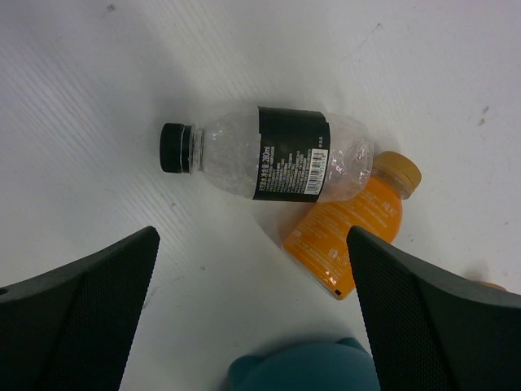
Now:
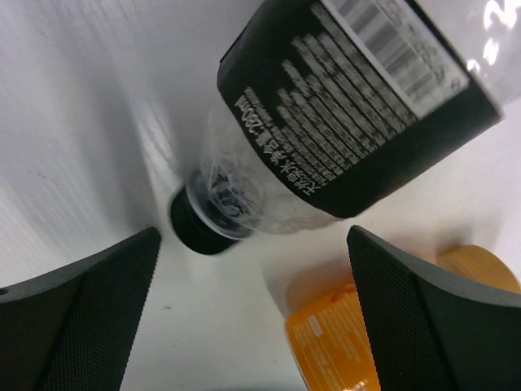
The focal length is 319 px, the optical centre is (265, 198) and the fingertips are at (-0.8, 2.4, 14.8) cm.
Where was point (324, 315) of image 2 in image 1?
[300, 225]
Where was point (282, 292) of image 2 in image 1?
[274, 229]
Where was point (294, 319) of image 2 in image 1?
[285, 238]
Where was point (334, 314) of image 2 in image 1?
[306, 221]
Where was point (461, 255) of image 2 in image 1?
[383, 160]
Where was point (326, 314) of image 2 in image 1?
[301, 224]
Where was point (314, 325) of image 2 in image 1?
[295, 232]
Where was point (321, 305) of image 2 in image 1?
[298, 223]
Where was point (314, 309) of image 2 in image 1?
[296, 226]
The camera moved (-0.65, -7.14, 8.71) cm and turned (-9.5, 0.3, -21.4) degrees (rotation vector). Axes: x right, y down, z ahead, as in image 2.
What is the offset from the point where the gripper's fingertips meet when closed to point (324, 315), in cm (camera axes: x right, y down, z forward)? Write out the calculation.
In image 1: (300, 225)
Lens distortion: small
Without the rotation = (300, 225) rotated by (9.5, -0.3, 21.4) degrees = (296, 184)
Parallax in y = 184 - 315 = -131 px
Pixels from centre = 184 - 198 = -14 px
Depth = (focal length * move down - pixels from centre * move ahead) / parallax = (319 * (-7.14) - (-14) * 8.71) / (-131) = (-2277.66 - (-121.94)) / (-131) = -2155.72 / (-131) = 16.5 cm
Right of the camera = (x - centre x) * depth / focal length = (324 - 265) * 16.5 / 319 = 3.1 cm
Down from the camera = (y - centre y) * depth / focal length = (315 - 198) * 16.5 / 319 = 6.1 cm
Offset = (right, down, depth) - fingertips = (3.1, 6.1, 16.5) - (-0.8, 2.4, 14.8) = (3.9, 3.7, 1.7) cm
If I closed now, would that point be between the fingertips? no
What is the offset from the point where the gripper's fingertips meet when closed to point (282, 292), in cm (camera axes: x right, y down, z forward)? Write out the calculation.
In image 1: (274, 229)
Lens distortion: small
Without the rotation = (274, 229) rotated by (9.5, -0.3, 21.4) degrees = (270, 178)
Parallax in y = 178 - 292 = -114 px
Pixels from centre = 178 - 198 = -20 px
Depth = (focal length * move down - pixels from centre * move ahead) / parallax = (319 * (-7.14) - (-20) * 8.71) / (-114) = (-2277.66 - (-174.2)) / (-114) = -2103.46 / (-114) = 18.5 cm
Right of the camera = (x - centre x) * depth / focal length = (282 - 265) * 18.5 / 319 = 1.0 cm
Down from the camera = (y - centre y) * depth / focal length = (292 - 198) * 18.5 / 319 = 5.5 cm
Offset = (right, down, depth) - fingertips = (1.0, 5.5, 18.5) - (-0.8, 2.4, 14.8) = (1.8, 3.1, 3.7) cm
If I closed now, would that point be between the fingertips? no
